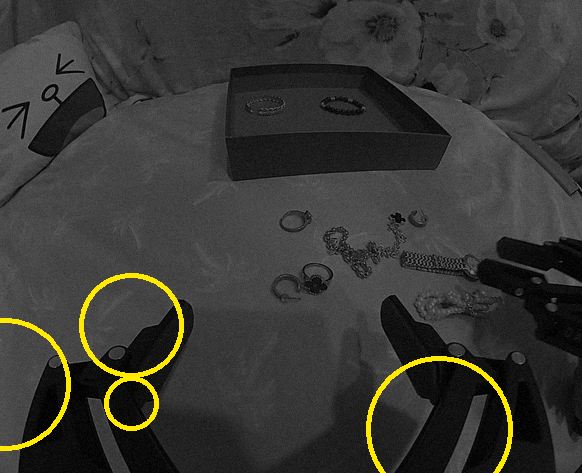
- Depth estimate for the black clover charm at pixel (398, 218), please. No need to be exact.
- 20 centimeters
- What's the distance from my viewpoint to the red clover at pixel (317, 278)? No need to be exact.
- 16 centimeters
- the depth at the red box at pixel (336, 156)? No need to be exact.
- 23 centimeters
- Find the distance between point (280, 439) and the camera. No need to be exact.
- 9 centimeters
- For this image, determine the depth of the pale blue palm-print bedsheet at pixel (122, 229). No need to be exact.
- 18 centimeters
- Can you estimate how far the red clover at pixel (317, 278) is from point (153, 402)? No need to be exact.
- 13 centimeters
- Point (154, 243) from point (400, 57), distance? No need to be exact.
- 57 centimeters
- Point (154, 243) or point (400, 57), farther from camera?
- point (400, 57)
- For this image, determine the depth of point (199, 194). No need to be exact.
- 22 centimeters
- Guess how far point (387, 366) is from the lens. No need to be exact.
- 12 centimeters
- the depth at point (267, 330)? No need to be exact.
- 13 centimeters
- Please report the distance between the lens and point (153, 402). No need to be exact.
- 10 centimeters
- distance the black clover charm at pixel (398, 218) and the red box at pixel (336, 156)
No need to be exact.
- 8 centimeters
